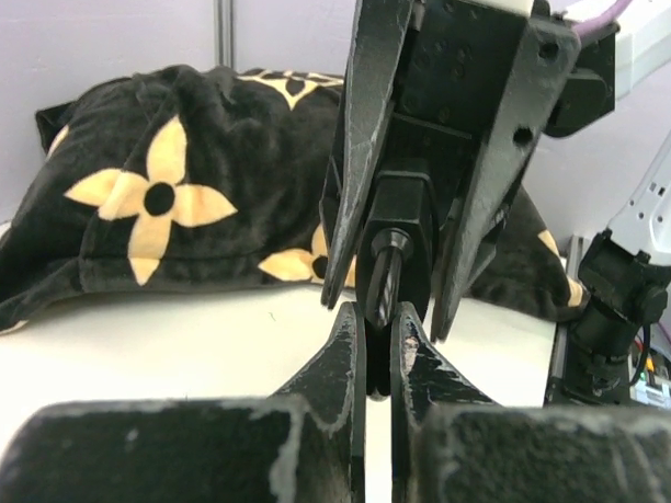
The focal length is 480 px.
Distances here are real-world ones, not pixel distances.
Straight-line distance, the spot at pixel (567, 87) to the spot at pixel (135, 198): 16.2 in.
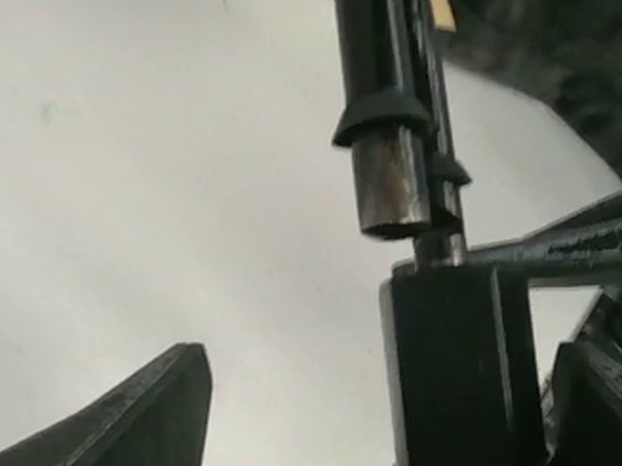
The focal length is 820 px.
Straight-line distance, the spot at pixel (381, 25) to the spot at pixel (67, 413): 12.3 in.
